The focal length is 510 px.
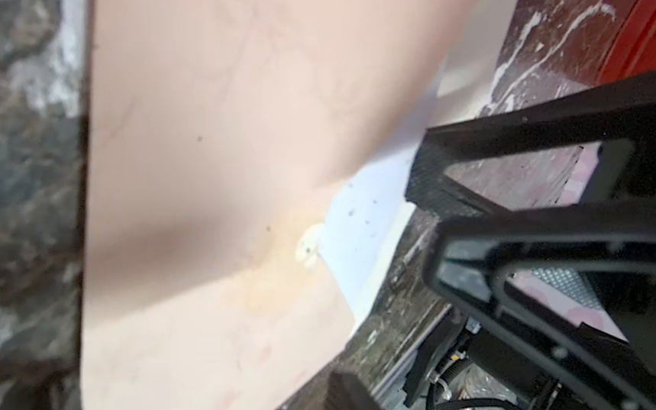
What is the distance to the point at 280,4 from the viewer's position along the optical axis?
8.7 centimetres

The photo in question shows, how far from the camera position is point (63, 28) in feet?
0.183

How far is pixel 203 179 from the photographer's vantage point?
94mm

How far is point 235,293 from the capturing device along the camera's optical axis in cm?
12.8

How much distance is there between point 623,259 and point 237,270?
7.7 cm

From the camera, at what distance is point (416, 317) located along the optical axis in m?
0.364

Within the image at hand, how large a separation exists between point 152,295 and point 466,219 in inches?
2.65

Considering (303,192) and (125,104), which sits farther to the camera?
(303,192)

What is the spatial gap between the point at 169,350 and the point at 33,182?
0.063m

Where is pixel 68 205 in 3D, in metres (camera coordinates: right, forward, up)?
(-0.039, 0.071, -0.001)

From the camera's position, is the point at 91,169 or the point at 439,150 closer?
the point at 91,169

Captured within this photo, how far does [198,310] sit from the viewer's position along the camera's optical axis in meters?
0.117

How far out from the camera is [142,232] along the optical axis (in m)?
0.088

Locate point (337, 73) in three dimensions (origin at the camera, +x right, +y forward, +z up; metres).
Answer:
(0.002, 0.113, 0.027)

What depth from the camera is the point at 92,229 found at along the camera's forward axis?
78 millimetres

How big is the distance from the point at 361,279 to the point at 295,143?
9.7 centimetres

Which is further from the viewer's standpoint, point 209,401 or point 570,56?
point 570,56

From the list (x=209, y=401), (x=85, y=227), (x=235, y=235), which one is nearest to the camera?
(x=85, y=227)

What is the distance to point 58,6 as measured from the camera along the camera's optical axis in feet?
0.176

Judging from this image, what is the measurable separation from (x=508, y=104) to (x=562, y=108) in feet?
0.426

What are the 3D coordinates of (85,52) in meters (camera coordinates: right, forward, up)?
(-0.031, 0.060, 0.018)

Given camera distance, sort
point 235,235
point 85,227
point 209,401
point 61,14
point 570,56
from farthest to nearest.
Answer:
point 570,56, point 209,401, point 235,235, point 85,227, point 61,14

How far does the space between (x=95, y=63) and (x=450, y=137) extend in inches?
4.32
